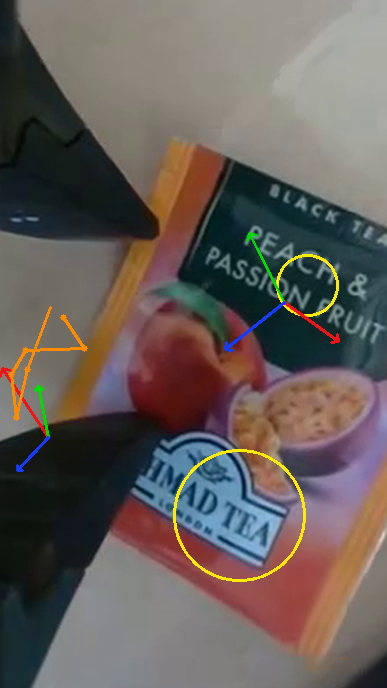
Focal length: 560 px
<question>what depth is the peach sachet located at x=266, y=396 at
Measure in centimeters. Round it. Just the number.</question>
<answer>9</answer>
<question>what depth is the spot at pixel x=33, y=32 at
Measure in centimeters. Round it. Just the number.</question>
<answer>10</answer>
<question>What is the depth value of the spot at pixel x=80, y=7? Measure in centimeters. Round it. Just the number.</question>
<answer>10</answer>
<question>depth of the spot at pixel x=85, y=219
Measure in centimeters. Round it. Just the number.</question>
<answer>8</answer>
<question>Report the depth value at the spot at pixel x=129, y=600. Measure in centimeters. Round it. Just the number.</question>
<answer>11</answer>
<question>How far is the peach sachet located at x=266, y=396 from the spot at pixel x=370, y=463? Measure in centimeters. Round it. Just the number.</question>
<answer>2</answer>
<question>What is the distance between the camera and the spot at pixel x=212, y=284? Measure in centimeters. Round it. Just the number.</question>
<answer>9</answer>
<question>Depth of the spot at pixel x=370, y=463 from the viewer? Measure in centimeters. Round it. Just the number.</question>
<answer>9</answer>
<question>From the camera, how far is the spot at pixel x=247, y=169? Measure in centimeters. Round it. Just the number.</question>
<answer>9</answer>
